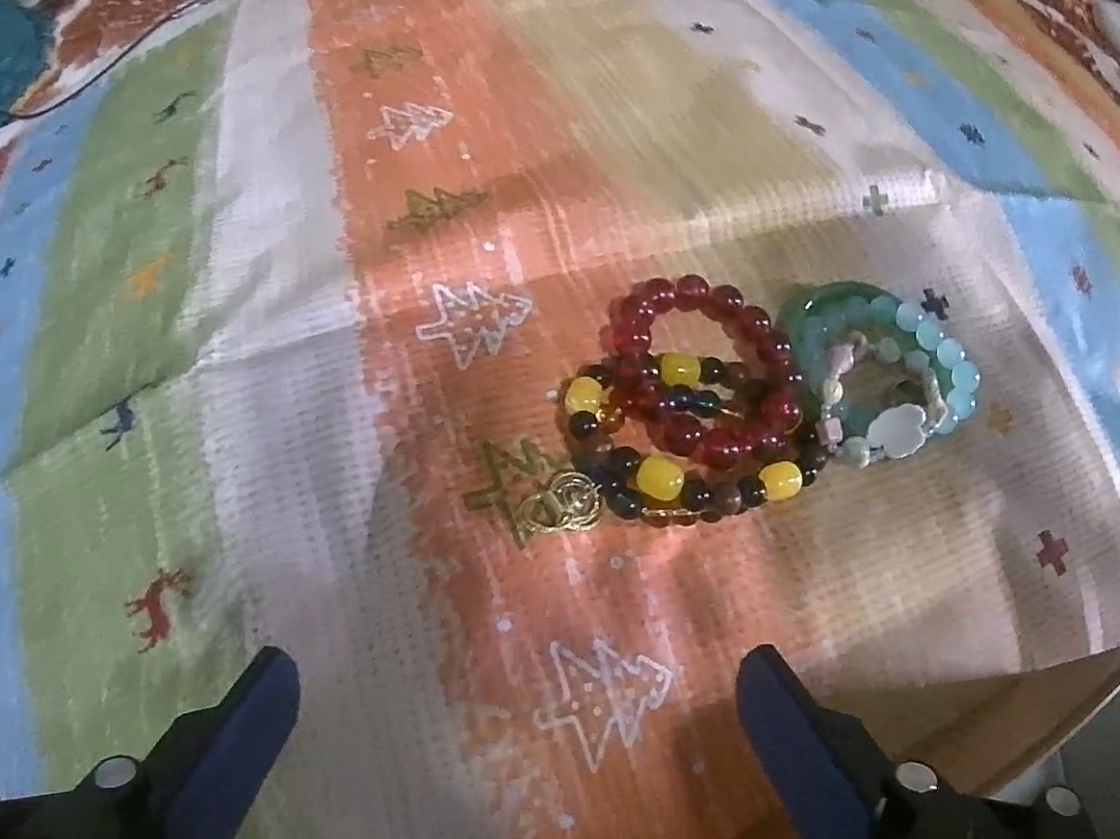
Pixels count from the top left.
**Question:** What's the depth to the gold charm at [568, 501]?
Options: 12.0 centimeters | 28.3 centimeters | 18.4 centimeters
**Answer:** 18.4 centimeters

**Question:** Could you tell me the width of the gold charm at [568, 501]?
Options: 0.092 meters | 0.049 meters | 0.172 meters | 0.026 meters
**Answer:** 0.026 meters

